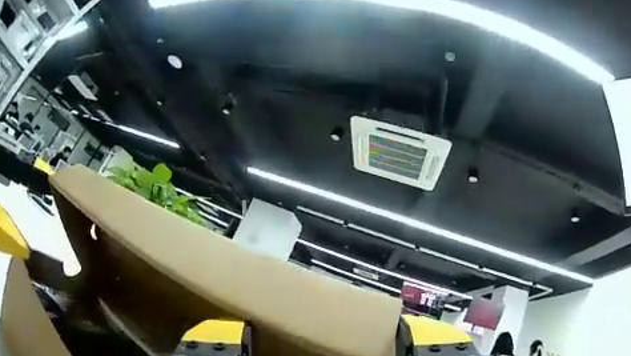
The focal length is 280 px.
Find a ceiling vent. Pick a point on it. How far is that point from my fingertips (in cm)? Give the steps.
Where the fingertips would meet: at (337, 306), depth ≈ 12.8 cm
Ceiling vent: at (398, 154), depth ≈ 264.9 cm
Ahead = object depth - fingertip depth = 264.9 - 12.8 = 252.1 cm
Right of the fingertips ≈ 81.8 cm
Down from the fingertips ≈ -42.7 cm
Total distance = √(ahead² + right² + down²) = √(252.1² + 81.8² + (-42.7)²) = 268.5 cm
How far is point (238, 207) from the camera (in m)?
5.483
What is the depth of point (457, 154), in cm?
261.7
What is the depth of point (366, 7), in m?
1.720
